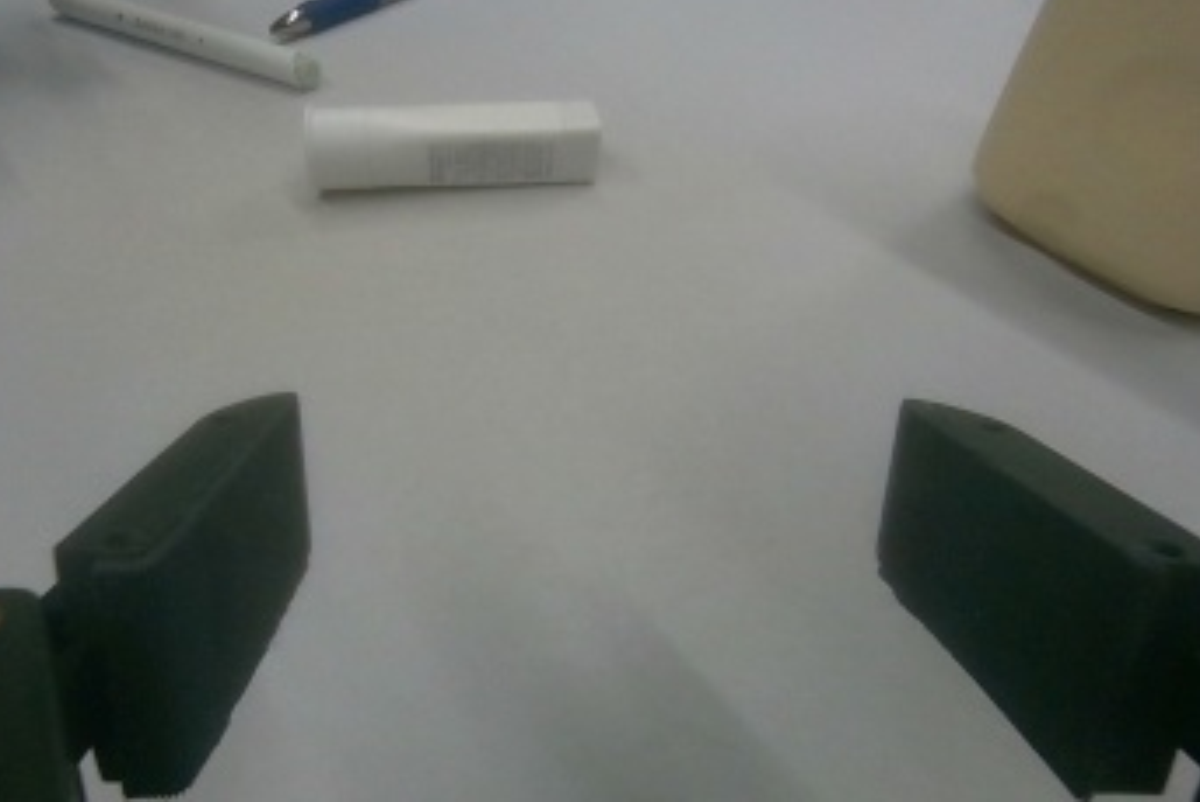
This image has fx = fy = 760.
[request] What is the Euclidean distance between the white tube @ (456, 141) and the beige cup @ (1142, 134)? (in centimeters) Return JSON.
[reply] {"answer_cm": 18}
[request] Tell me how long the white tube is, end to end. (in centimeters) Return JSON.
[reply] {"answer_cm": 9}
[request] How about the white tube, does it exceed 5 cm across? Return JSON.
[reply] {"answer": false}
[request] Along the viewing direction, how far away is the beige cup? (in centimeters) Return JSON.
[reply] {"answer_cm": 18}
